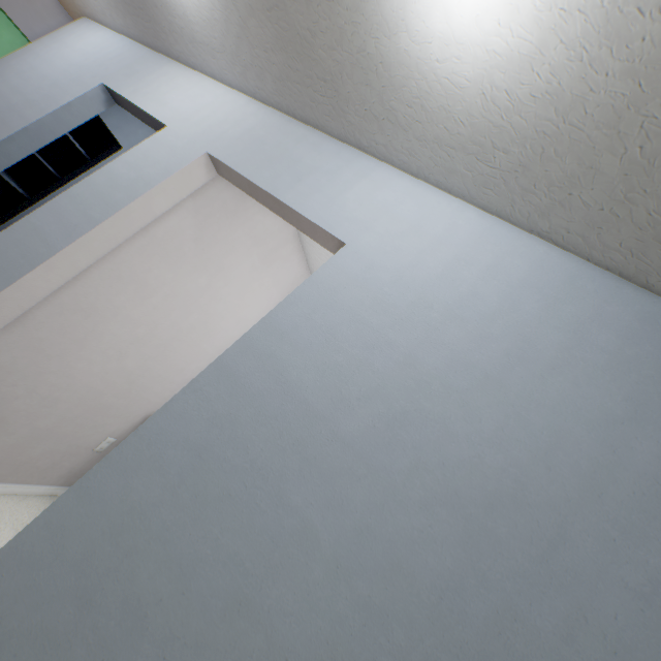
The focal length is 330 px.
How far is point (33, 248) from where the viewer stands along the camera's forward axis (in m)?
1.39

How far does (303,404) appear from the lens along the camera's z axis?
0.92m

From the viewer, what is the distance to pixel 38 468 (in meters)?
2.09

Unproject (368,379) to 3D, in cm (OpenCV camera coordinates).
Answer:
(11, 14, 92)

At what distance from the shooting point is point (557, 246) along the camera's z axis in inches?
40.7

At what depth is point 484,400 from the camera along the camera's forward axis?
0.85m

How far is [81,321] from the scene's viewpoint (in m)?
1.72

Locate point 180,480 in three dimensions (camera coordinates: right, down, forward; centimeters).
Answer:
(-39, 39, 87)

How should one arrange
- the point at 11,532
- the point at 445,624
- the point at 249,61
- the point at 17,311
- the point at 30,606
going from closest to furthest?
the point at 445,624
the point at 30,606
the point at 17,311
the point at 249,61
the point at 11,532

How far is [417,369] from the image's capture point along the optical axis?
3.01 feet

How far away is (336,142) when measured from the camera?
1.43 metres

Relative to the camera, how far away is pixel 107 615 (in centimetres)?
75

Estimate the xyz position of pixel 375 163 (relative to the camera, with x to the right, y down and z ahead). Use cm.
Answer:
(18, -67, 133)

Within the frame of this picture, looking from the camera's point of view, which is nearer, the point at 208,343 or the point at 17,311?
the point at 17,311

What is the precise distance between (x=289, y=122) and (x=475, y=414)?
1.50m

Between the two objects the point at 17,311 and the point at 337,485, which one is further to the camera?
the point at 17,311

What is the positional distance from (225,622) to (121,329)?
5.52 feet

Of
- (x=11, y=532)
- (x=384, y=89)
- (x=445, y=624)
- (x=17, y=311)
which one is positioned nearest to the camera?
(x=445, y=624)

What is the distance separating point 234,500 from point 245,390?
0.28m

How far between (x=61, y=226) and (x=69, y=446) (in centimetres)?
151

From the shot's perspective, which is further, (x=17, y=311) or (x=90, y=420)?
(x=90, y=420)

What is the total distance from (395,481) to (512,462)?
281 mm

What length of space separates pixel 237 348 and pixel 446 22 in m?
1.03
